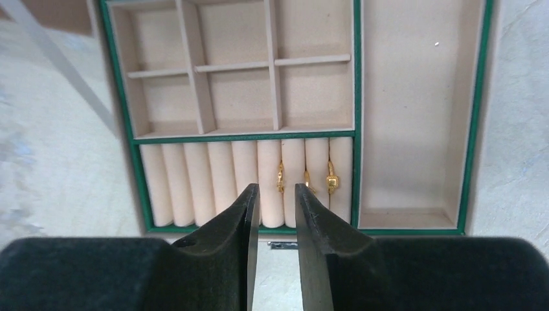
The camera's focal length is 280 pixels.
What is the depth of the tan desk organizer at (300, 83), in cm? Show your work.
Real span ≈ 21.5 cm
Edges: (122, 117), (478, 117)
Span in pixels = 478 - 122 = 356 px
Distance = focal length * real span / span in pixels = 280 * 21.5 / 356 = 16.9 cm
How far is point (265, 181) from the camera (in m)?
0.19
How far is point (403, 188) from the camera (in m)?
0.19
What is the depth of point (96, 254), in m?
0.03
